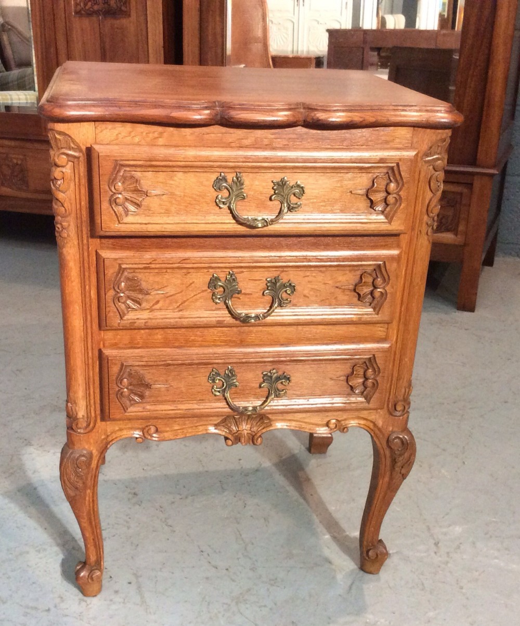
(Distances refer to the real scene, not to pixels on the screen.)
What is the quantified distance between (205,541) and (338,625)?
29 cm

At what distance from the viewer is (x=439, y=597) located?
46.1 inches

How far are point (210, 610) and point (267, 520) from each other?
0.81 ft

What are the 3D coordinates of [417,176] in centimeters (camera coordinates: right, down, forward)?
(22, -19, 96)

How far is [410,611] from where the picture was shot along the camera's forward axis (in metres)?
1.14

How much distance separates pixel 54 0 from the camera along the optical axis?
2.36m

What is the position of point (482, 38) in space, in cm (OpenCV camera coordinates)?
(68, -84, 211)

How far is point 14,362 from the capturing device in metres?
1.89

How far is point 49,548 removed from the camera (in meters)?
1.25

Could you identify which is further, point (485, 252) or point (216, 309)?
point (485, 252)

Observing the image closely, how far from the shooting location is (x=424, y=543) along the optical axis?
129 cm

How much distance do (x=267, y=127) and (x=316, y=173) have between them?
0.09 metres

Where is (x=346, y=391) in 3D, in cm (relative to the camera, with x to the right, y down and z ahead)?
(13, 12, 107)

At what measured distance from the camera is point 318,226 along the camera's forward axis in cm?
96

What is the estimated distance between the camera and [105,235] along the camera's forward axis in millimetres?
923

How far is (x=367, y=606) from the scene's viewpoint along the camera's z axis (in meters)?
1.15

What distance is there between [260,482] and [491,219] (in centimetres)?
153

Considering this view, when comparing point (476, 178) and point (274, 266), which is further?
point (476, 178)

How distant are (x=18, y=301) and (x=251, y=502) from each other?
1282mm

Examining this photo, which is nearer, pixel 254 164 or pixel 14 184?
pixel 254 164

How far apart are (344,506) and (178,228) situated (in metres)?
0.74

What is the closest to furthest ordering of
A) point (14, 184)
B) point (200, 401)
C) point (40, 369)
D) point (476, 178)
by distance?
1. point (200, 401)
2. point (40, 369)
3. point (476, 178)
4. point (14, 184)

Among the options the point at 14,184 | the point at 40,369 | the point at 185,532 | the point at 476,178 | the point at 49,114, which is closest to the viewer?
the point at 49,114
